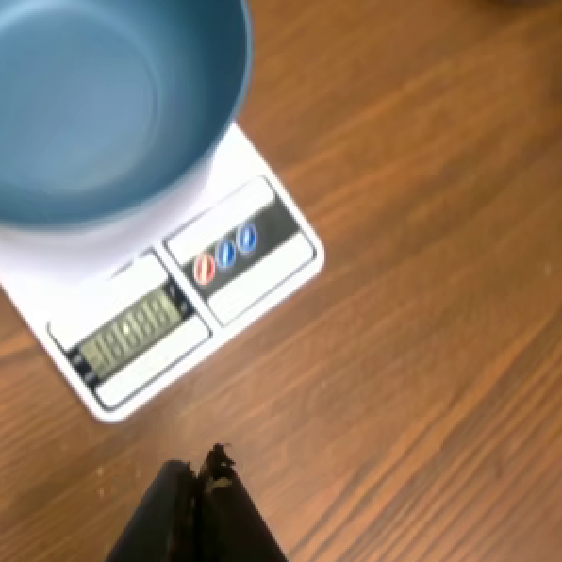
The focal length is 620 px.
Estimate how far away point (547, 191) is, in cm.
37.7
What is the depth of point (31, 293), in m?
0.31
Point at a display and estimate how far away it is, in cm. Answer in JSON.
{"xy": [153, 317], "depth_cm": 31.7}
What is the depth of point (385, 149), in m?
0.37
